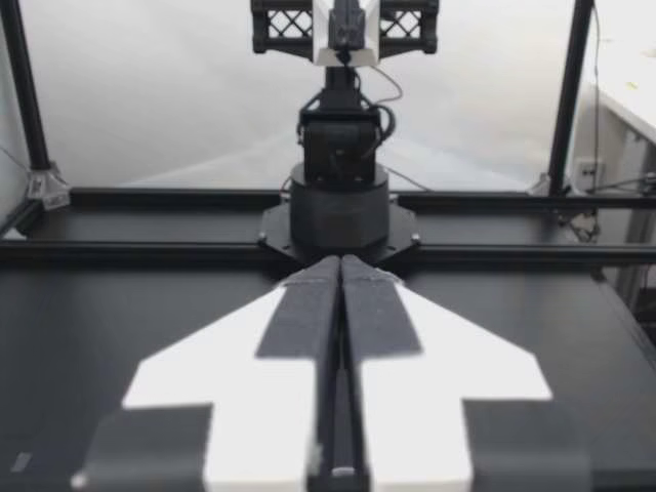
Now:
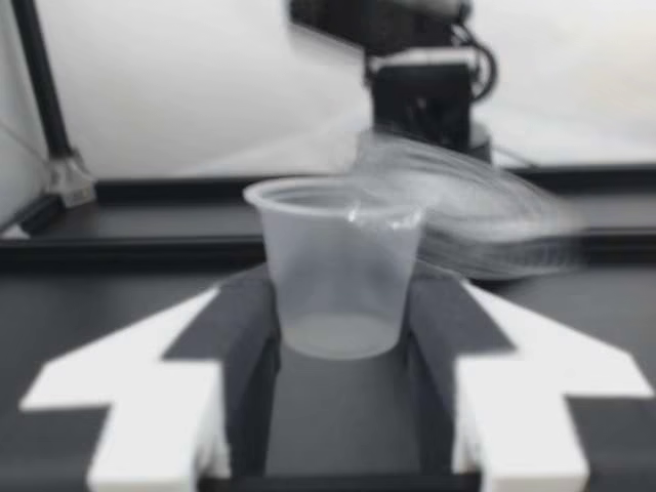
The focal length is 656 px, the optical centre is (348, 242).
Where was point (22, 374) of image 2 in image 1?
[50, 345]
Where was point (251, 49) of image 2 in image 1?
[202, 84]
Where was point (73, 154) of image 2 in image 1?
[51, 167]
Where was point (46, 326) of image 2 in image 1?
[58, 310]
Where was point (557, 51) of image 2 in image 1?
[444, 102]
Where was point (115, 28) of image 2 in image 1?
[88, 61]
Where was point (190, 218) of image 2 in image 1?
[154, 225]
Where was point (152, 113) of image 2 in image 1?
[115, 131]
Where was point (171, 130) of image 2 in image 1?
[131, 146]
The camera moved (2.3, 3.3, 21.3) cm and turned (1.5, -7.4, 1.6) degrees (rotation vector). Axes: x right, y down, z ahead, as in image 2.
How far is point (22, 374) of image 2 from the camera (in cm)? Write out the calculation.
Same point in image 1: (50, 345)
Lens distortion: small
With the camera's turn undone = (50, 345) rotated by (-1.5, 7.4, -1.6) degrees = (149, 364)
Disparity in x = 149 - 22 = 127 px
Pixels from centre = 149 - 348 = -199 px
Depth = (focal length · move right - pixels from centre · move ahead) / disparity = (656 · 2.3 - (-199) · 21.3) / 127 = (1508.8 - (-4238.7)) / 127 = 5747.5 / 127 = 45.3 cm
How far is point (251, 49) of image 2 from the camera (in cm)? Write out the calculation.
Same point in image 1: (202, 84)
Lens distortion: small
With the camera's turn undone = (202, 84) rotated by (-1.5, 7.4, -1.6) degrees = (286, 108)
Disparity in y = 108 - 49 = 59 px
Pixels from centre = 108 - 242 = -134 px
Depth = (focal length · move down - pixels from centre · move ahead) / disparity = (656 · 3.3 - (-134) · 21.3) / 59 = (2164.8 - (-2854.2)) / 59 = 5019 / 59 = 85.1 cm
